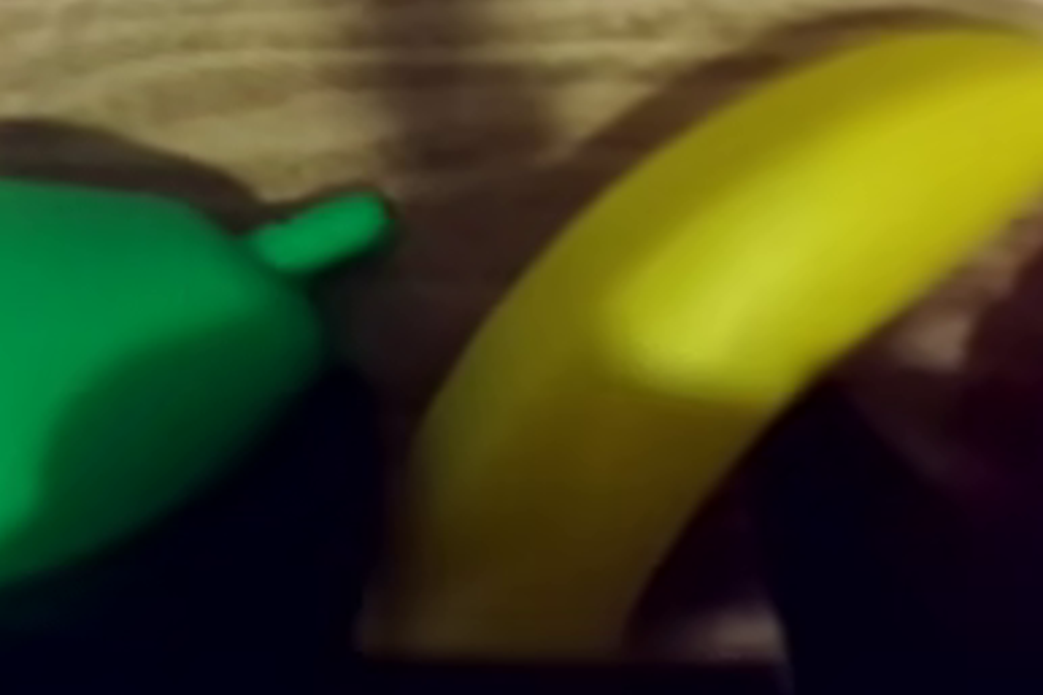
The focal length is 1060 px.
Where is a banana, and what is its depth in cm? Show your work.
Location: (790, 223)
Edge pixels: (588, 211), (788, 400)
Size in pixels = √((788 − 588)² + (400 − 211)²) = 275 px
Real size ≈ 2.9 cm
Depth = focal length × real size / size in pixels = 1060 × 2.9 / 275 = 11.2 cm
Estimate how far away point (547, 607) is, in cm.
10.8
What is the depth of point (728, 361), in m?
0.103
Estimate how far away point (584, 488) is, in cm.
10.6
